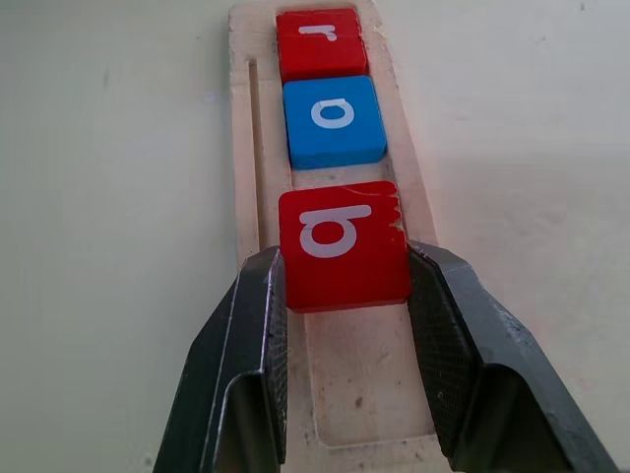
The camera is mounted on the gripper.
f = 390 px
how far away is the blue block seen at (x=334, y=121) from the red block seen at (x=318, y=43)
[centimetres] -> I'd say 3.5 cm.
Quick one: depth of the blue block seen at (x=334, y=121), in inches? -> About 5.0 in from the camera.
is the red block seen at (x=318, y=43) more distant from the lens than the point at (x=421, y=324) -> yes
